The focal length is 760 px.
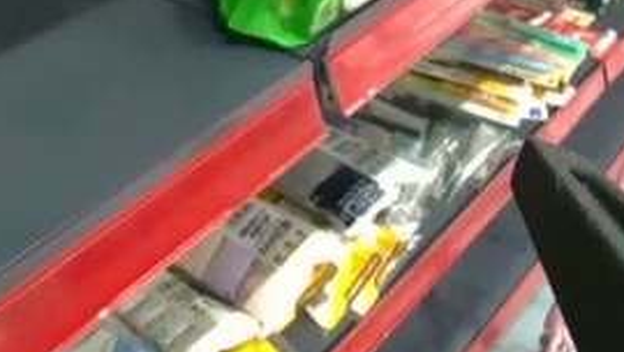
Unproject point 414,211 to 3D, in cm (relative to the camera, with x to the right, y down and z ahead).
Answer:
(10.9, 4.1, 88.1)

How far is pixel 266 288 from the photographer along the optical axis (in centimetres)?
77.0

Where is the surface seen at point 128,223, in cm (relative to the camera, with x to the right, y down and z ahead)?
(-8.6, 2.2, 34.2)

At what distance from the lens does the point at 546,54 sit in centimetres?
119.0

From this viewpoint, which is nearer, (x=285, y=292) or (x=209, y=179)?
(x=209, y=179)

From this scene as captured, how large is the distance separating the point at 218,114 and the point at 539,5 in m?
1.028

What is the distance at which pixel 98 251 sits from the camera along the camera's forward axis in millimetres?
331

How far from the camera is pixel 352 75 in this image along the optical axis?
468mm

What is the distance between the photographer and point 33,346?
1.012 feet

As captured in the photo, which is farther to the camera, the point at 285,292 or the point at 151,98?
the point at 285,292

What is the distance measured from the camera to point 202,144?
376mm

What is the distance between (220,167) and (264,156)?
0.035m

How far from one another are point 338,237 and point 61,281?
1.692 feet

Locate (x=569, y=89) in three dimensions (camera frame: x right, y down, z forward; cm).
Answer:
(35.2, -12.0, 115.3)

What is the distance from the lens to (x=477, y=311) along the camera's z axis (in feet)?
4.312

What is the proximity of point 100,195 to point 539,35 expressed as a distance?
1015mm

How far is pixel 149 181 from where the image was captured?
1.153 feet

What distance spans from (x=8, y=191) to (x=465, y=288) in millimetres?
1094

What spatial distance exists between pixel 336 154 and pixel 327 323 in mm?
190

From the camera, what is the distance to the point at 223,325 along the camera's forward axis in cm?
74.2
